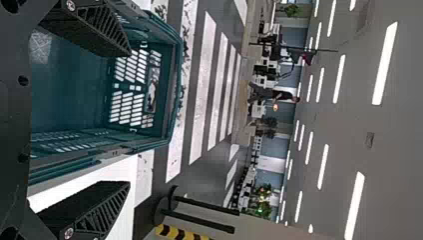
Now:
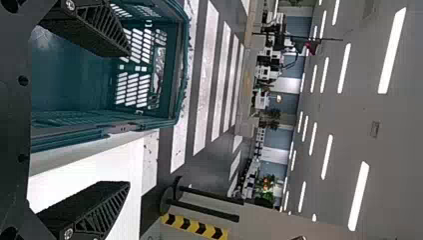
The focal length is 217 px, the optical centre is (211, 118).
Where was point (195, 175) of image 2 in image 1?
[190, 184]
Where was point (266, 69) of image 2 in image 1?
[263, 78]
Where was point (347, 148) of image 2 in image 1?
[343, 158]
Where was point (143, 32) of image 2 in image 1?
[138, 52]
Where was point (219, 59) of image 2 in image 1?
[216, 68]
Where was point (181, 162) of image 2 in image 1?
[176, 171]
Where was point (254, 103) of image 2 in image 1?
[251, 112]
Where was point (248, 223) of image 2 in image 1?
[244, 234]
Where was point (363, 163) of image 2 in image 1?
[359, 173]
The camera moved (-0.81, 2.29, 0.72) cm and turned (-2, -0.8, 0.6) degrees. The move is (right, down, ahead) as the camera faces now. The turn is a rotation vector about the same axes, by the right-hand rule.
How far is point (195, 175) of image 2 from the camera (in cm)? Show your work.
Match in image 1: (190, 184)
Lens distortion: small
Without the rotation = (190, 184) rotated by (2, 0.8, -0.6) degrees = (194, 176)
Disparity in x = 194 - 195 = -1 px, too small to triangulate
Estimated depth ≈ 357.9 cm
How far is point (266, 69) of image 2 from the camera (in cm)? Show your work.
Match in image 1: (263, 78)
Lens distortion: small
Without the rotation = (263, 78) rotated by (2, 0.8, -0.6) degrees = (266, 69)
Disparity in x = 266 - 266 = 0 px, too small to triangulate
Estimated depth ≈ 888.8 cm
